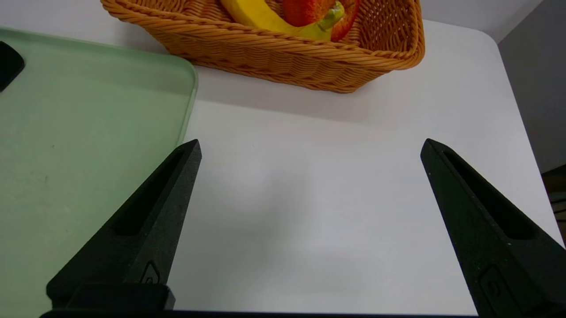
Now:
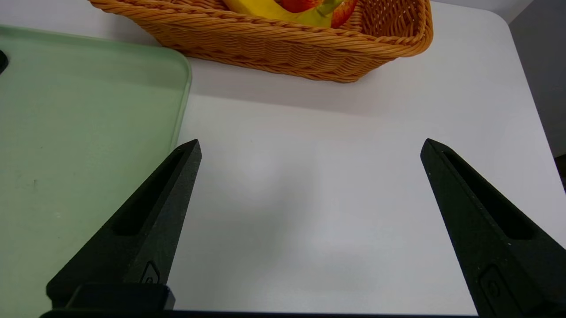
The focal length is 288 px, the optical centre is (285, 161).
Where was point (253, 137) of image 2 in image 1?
[255, 141]
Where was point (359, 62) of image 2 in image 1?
[356, 74]
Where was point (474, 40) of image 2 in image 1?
[465, 57]
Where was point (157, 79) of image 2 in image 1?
[164, 84]
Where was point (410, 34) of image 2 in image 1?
[404, 49]
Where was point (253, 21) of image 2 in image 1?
[258, 33]
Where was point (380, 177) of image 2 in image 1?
[375, 183]
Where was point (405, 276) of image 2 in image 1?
[397, 277]
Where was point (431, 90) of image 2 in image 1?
[424, 102]
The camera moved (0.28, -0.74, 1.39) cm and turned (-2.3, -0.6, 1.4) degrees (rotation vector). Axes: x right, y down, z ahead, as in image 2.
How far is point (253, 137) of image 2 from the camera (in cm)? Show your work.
Same point in image 1: (255, 141)
Lens distortion: small
Corrected for the turn = (255, 141) rotated by (2.3, 0.6, -1.4) degrees = (257, 130)
Parallax in y = 130 − 137 = -7 px, too small to triangulate
Depth by eye ≈ 28.5 cm
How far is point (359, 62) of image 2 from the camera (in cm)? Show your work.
Same point in image 1: (356, 74)
Lens distortion: small
Corrected for the turn = (356, 74) rotated by (2.3, 0.6, -1.4) degrees = (358, 59)
Parallax in y = 59 − 62 = -3 px, too small to triangulate
Depth by eye ≈ 26.6 cm
